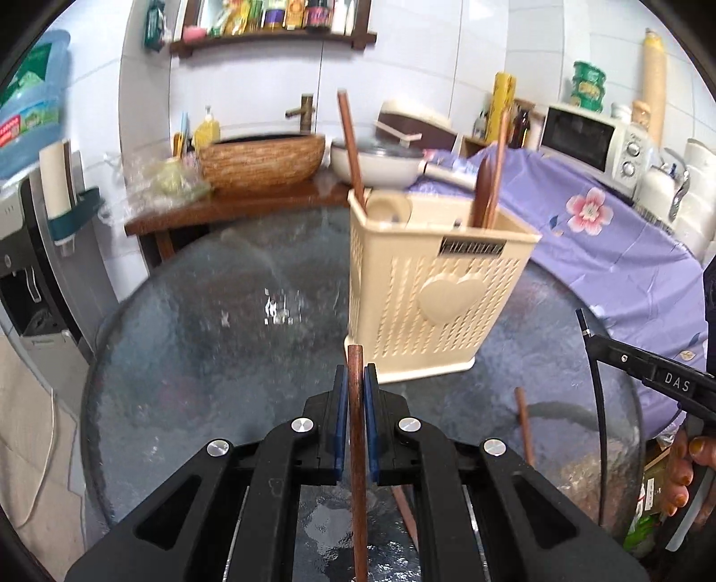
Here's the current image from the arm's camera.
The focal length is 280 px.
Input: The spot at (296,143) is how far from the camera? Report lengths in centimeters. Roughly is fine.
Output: 60
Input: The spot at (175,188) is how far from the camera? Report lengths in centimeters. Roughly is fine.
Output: 58
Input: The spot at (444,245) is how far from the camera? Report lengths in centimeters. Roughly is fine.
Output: 16
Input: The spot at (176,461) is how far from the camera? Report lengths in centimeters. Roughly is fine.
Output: 16
